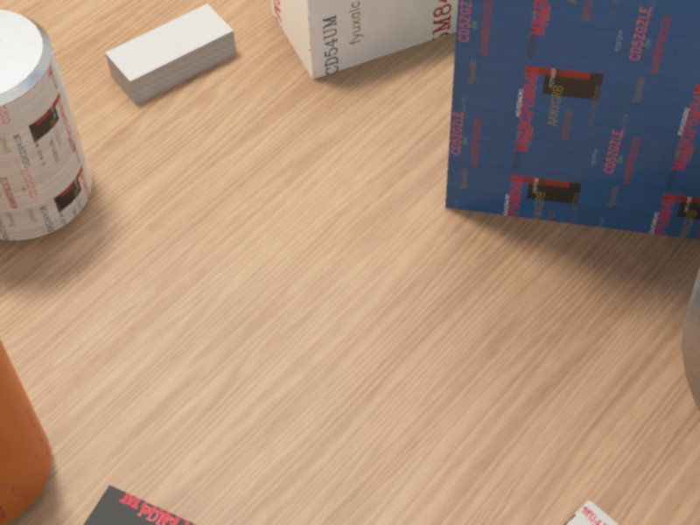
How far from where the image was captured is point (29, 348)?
24.51 inches

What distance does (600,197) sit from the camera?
0.640 metres

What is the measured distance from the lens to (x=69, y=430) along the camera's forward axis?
1.946 ft

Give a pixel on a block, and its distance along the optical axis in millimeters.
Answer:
[171, 53], 723 millimeters

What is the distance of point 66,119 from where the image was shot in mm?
628

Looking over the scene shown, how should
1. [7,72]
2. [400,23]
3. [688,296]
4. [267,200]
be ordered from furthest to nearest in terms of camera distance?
[400,23], [267,200], [688,296], [7,72]

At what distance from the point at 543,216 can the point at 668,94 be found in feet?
0.373

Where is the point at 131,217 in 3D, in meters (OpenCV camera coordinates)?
(-0.123, -0.025, 0.674)

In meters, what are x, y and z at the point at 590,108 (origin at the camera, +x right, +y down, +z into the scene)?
(0.119, -0.076, 0.590)

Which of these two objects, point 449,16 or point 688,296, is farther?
point 449,16

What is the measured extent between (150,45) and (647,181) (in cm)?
31.0

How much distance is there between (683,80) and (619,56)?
0.110 ft

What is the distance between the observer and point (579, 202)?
0.647 m

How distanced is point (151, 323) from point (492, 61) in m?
0.223

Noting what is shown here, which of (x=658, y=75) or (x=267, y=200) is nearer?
(x=658, y=75)

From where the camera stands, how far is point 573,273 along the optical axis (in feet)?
2.109

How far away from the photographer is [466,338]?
620 millimetres

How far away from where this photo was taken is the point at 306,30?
708 mm
